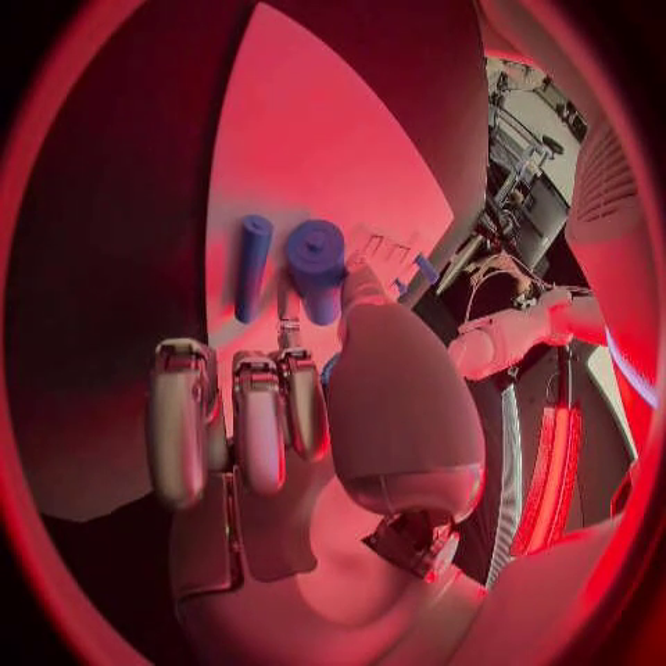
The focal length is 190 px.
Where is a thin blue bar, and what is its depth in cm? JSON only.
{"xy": [254, 265], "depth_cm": 8.0}
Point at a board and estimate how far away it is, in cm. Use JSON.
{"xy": [321, 154], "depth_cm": 7.8}
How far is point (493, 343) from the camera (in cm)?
32.2
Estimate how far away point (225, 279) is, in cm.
9.2
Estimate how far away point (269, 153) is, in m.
0.064
